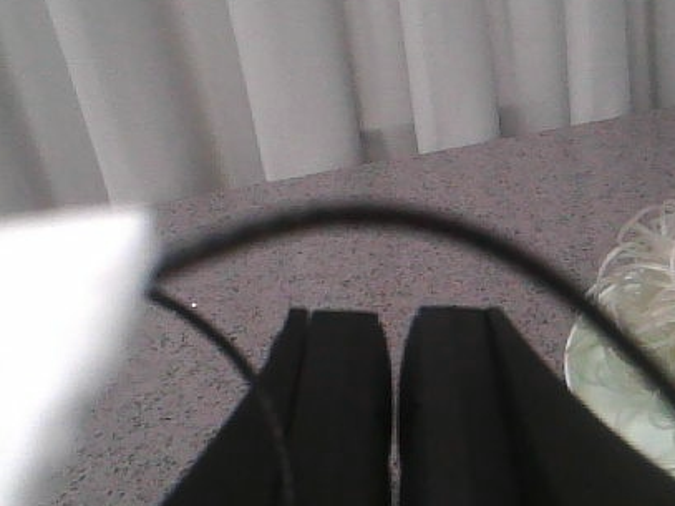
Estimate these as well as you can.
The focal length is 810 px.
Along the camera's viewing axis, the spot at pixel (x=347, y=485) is eight centimetres out.
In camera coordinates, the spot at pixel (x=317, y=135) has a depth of sixty-eight centimetres.
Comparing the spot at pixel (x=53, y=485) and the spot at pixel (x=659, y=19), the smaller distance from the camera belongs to the spot at pixel (x=53, y=485).
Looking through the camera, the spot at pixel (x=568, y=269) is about forty-seven centimetres away.
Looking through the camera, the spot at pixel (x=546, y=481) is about seven centimetres away.
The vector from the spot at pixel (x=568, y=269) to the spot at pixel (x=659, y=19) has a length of thirty-one centimetres.
